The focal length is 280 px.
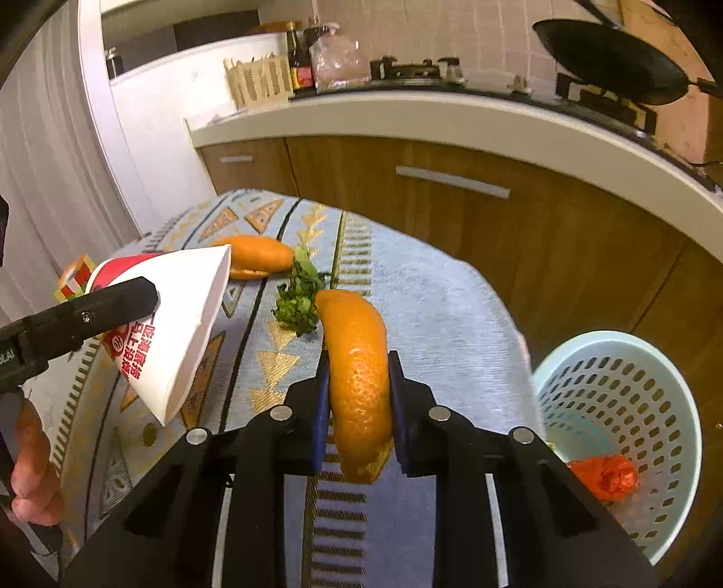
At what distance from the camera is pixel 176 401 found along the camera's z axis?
9.7cm

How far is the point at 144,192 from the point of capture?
20.64 inches

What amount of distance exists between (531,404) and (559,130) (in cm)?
22.9

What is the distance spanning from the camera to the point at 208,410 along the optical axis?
0.486 feet

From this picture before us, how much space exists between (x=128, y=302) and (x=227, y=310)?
0.376 ft

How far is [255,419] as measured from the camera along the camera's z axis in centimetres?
7.2

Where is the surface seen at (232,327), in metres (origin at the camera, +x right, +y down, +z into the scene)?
(-0.095, 0.025, 0.193)

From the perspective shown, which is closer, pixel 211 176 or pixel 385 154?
pixel 385 154

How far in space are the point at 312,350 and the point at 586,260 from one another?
30.7cm

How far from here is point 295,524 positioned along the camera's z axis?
0.102m

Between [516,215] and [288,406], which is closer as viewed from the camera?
[288,406]

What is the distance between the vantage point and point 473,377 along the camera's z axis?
15.0cm

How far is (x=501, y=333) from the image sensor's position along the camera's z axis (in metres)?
0.167

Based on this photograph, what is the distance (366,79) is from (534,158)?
2.508 ft

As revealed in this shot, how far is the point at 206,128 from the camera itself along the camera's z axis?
50.4cm

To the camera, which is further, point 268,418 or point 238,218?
point 238,218

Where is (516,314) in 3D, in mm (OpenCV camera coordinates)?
(229, 29, 361)

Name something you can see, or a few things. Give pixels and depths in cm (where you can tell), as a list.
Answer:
- curved orange peel [357, 398]: 8.9 cm
- red crumpled wrapper [606, 475]
- pale blue perforated basket [588, 337]: 20.3 cm
